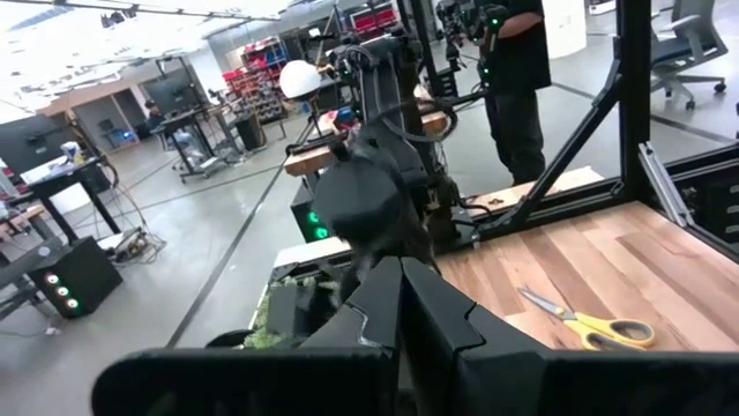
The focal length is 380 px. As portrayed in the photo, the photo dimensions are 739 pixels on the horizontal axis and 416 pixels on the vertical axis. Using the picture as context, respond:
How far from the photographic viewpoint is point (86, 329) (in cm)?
282.3

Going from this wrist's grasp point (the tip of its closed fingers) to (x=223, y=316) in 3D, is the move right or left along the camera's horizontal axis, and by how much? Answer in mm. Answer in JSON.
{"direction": "left", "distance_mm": 976}

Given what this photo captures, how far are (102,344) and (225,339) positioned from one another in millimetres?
2628

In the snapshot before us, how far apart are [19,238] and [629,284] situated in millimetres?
4760

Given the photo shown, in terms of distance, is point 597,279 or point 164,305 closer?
point 597,279

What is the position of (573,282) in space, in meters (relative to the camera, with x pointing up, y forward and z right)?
(-0.108, 0.566, 0.306)

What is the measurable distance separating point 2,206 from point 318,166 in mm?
3102

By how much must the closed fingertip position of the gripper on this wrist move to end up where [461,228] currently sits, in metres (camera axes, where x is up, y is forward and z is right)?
(-0.015, 0.637, 0.167)

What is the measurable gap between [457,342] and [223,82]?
573.1 centimetres

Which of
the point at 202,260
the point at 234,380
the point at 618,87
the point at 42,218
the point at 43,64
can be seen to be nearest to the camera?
the point at 234,380

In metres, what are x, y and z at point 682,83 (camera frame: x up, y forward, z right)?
(1.097, 3.184, 2.675)

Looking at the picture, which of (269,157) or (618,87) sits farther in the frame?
(269,157)

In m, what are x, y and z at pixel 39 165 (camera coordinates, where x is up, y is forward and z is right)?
(0.420, 3.420, -3.076)

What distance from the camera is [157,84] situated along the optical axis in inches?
191.67

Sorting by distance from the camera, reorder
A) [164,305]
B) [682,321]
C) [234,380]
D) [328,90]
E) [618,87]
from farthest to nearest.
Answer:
[164,305], [328,90], [618,87], [682,321], [234,380]

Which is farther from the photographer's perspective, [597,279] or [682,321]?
[597,279]

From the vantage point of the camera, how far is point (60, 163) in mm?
3494

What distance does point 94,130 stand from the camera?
192.52 inches

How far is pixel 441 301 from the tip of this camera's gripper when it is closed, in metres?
0.034

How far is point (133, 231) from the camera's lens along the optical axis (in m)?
3.821

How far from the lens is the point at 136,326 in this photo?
8.680 ft

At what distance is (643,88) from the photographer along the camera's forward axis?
1.968 feet

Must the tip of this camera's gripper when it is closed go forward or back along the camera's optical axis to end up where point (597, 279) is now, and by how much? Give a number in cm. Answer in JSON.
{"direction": "forward", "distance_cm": 44.8}

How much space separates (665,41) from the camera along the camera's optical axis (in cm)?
302.3

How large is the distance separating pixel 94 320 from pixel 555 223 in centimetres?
346.7

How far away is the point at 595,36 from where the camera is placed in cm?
508.6

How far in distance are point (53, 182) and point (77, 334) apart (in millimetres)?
1470
